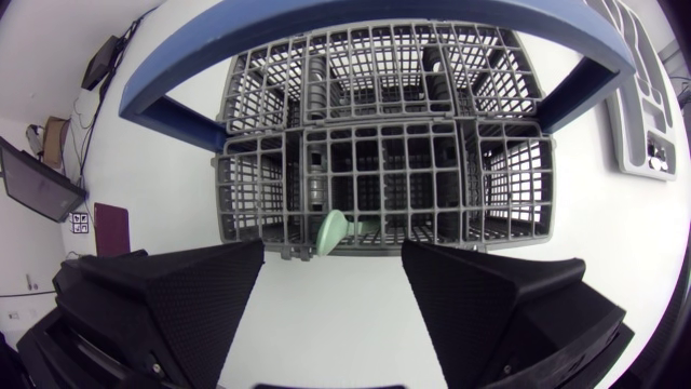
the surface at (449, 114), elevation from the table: 4.8 inches.
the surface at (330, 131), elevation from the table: 4.8 inches.
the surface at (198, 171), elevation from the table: 0.0 inches.
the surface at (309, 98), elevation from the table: 4.6 inches.
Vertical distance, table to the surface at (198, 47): 8.5 inches.
